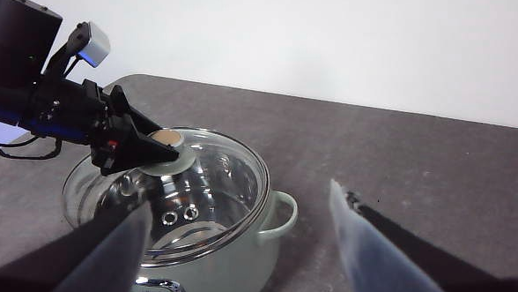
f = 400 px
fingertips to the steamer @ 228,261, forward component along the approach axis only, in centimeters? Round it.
roughly 22 cm
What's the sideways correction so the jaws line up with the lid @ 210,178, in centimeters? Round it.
left 4 cm
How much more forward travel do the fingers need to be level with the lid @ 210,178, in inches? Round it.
roughly 15 in
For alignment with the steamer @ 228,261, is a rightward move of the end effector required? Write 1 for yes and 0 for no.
0
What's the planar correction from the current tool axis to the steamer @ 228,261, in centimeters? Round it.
left 1 cm / down 21 cm
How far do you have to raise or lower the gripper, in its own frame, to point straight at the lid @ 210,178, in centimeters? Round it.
down 20 cm
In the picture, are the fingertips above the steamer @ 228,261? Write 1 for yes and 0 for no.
1
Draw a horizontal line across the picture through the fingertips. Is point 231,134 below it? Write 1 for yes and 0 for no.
0
